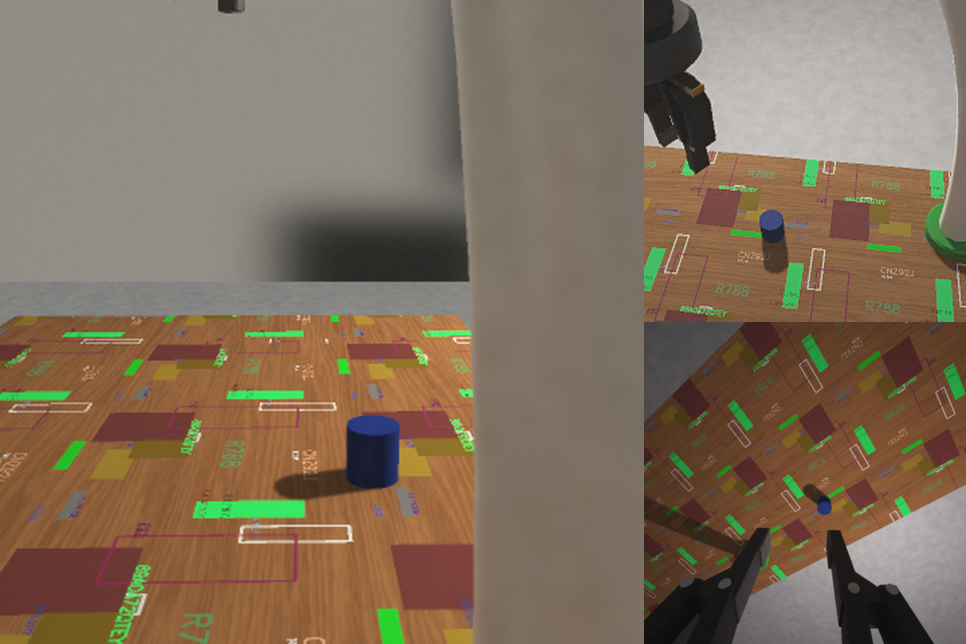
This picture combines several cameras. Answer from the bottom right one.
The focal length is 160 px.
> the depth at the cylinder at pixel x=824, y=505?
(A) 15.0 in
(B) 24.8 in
A
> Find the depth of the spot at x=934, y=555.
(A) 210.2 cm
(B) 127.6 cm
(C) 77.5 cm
B
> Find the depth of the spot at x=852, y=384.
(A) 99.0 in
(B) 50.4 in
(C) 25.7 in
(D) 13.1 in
D
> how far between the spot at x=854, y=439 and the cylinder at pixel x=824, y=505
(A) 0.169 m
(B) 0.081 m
A
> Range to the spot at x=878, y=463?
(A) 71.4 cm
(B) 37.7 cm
B
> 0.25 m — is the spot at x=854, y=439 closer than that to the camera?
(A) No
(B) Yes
A
